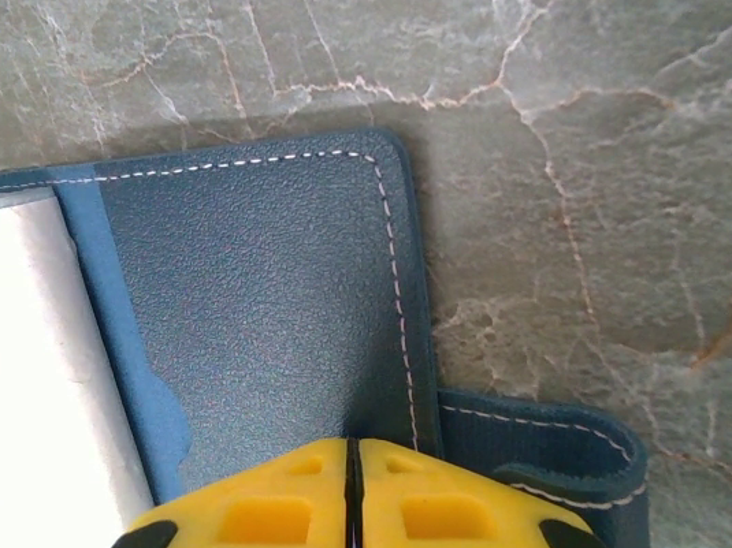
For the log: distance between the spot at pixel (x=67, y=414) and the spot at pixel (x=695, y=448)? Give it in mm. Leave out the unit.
114
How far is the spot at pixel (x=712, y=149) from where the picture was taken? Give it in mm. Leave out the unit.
59
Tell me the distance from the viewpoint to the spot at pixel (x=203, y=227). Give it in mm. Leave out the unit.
90
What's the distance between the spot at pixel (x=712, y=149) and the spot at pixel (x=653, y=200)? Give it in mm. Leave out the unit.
8
